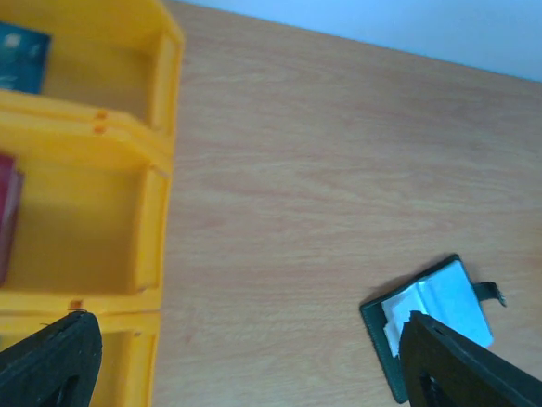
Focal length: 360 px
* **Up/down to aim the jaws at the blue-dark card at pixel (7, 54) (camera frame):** up
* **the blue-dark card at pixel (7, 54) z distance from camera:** 294 mm
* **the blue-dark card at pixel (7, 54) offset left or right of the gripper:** 200 mm to the left
